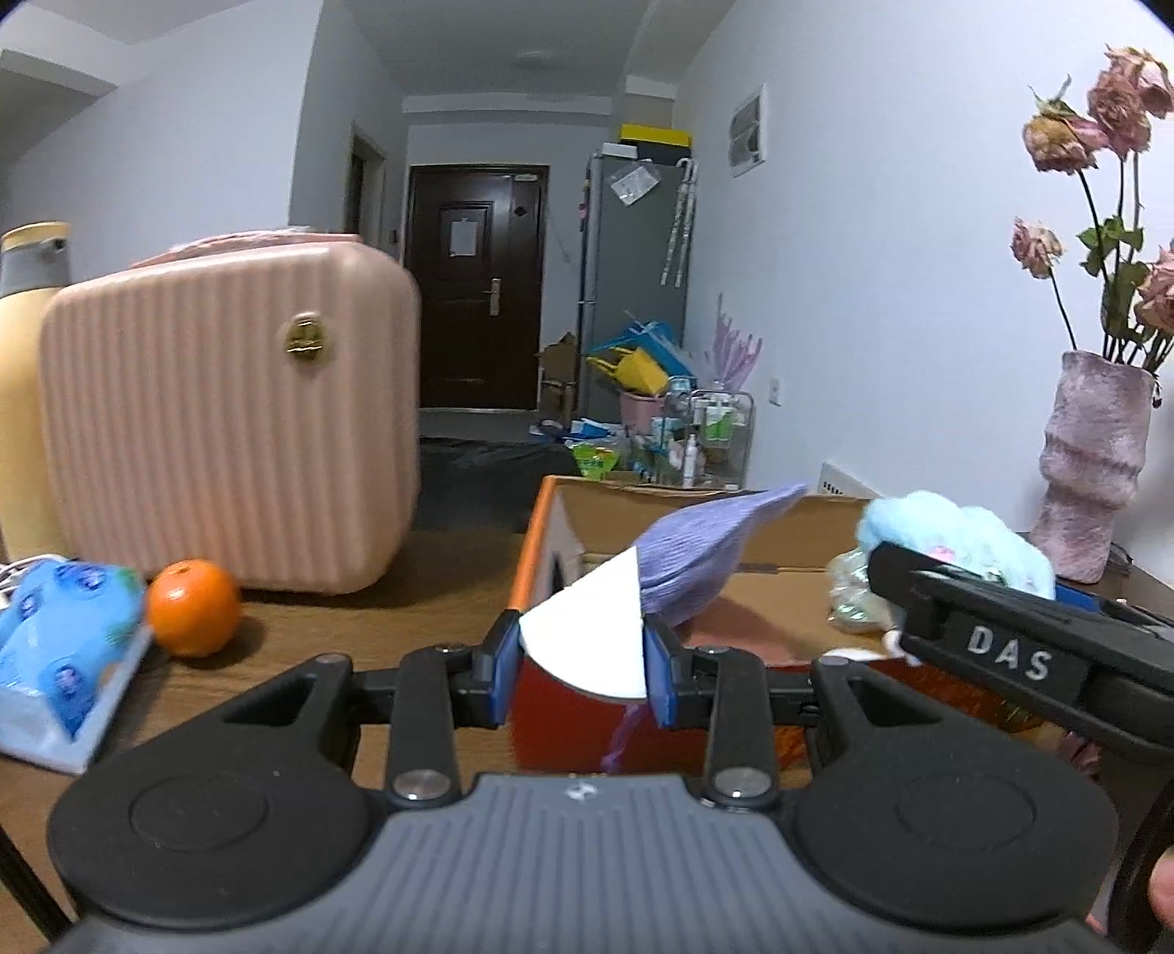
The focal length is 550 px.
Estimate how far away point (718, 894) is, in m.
0.041
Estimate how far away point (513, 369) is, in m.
4.602
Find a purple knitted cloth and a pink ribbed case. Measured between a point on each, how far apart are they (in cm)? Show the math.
Purple knitted cloth: pixel (690, 551), depth ≈ 23.2 cm
Pink ribbed case: pixel (197, 435), depth ≈ 28.8 cm
Gap across the image ≈ 29.9 cm
Depth gap = 28.8 - 23.2 = 5.6 cm
Total distance = sqrt(gap across the image^2 + depth gap^2) = sqrt(29.9^2 + 5.6^2) = 30.4 cm
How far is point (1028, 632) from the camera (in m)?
0.081
